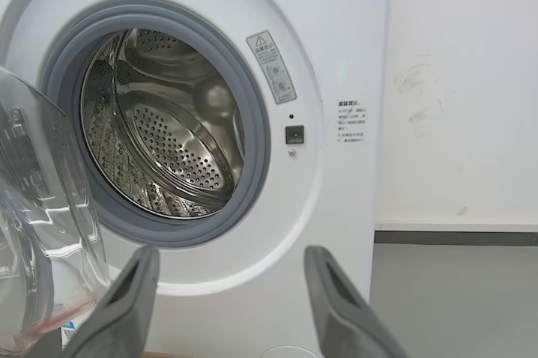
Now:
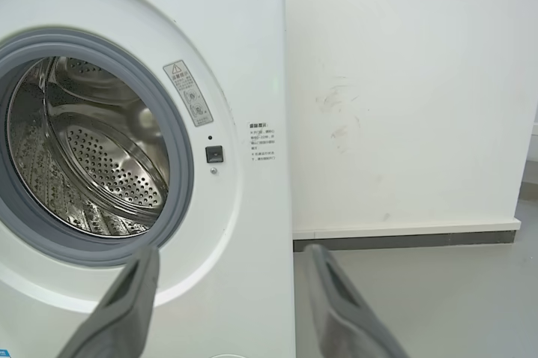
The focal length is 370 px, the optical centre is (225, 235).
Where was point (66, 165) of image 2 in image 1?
[131, 144]
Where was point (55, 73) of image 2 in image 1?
[124, 51]
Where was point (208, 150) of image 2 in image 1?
[288, 130]
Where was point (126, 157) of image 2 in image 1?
[190, 138]
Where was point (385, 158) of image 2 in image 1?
[468, 146]
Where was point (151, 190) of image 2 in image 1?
[213, 172]
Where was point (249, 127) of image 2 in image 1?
[338, 105]
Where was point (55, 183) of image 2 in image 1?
[121, 161]
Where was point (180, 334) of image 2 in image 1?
[243, 321]
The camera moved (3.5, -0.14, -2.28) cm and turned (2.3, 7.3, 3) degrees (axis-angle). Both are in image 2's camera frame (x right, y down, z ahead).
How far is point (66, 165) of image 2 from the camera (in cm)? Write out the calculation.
Same point in image 1: (131, 144)
Lens distortion: small
Without the rotation = (131, 144) rotated by (-2.3, -7.3, -3) degrees = (75, 163)
Disparity in x = 75 - 66 = 9 px, too small to triangulate
Depth by eye ~ 93.5 cm
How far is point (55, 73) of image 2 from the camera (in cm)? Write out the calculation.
Same point in image 1: (124, 51)
Lens distortion: small
Without the rotation = (124, 51) rotated by (-2.3, -7.3, -3) degrees = (64, 68)
Disparity in x = 64 - 55 = 9 px, too small to triangulate
Depth by eye ~ 84.5 cm
